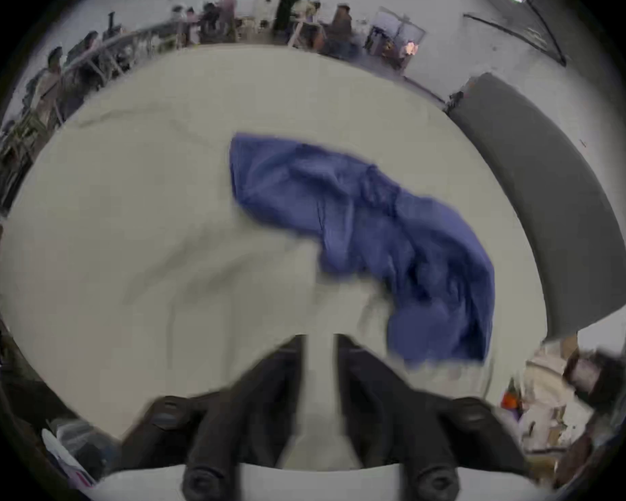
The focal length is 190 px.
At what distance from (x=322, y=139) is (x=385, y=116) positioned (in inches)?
11.49

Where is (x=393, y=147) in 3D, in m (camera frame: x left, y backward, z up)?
(-0.170, -0.351, 0.220)

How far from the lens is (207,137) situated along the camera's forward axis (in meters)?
0.230

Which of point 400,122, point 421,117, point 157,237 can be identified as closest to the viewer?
point 157,237

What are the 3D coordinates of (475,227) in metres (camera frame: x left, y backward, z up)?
(-0.375, -0.339, 0.055)

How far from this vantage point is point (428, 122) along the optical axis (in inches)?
21.80

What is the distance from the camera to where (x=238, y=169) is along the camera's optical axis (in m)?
0.219

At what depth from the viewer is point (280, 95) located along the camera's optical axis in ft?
1.063

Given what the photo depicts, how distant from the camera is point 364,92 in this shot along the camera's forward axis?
18.73 inches

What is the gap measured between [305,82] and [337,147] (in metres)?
0.301

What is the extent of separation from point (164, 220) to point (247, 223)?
96mm

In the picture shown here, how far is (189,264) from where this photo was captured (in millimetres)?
165

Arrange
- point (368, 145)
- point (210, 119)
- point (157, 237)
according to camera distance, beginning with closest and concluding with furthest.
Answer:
point (157, 237), point (210, 119), point (368, 145)

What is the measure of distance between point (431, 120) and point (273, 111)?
2.372 feet

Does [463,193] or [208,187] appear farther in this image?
[463,193]

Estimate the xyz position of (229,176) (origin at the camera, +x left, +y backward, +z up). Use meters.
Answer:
(0.103, -0.214, 0.091)

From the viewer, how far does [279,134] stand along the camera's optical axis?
0.268 m

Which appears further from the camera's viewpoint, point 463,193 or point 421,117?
point 421,117

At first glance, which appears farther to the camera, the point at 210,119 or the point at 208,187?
the point at 210,119

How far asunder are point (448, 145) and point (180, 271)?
2.656 feet

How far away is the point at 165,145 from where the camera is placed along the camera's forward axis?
0.674 ft

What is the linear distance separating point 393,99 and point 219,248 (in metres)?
0.779

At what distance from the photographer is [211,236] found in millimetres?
182
